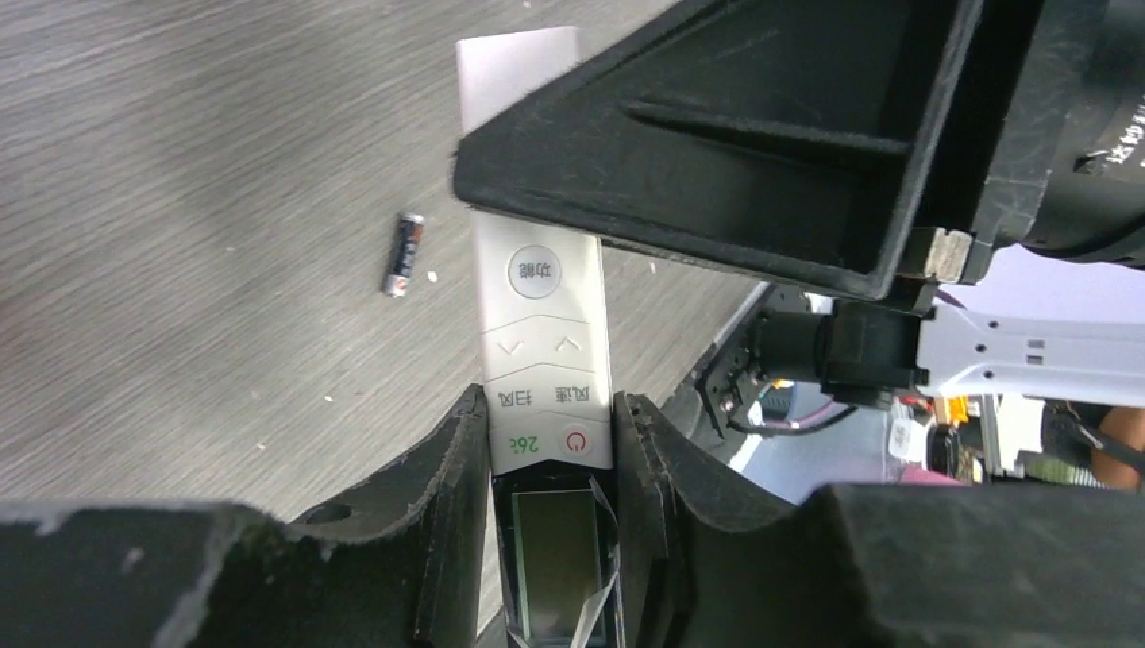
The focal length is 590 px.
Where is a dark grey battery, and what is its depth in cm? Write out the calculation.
Position in the image: (403, 254)
Edges: (393, 297), (412, 213)
Apparent span = sqrt((412 - 393)^2 + (297 - 213)^2) = 86 px
Physical span ≈ 4.3 cm
Distance = focal length * physical span / apparent span = 590 * 4.3 / 86 = 29.5 cm
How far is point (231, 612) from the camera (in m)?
0.032
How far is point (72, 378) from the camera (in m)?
0.209
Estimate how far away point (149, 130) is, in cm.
22.1
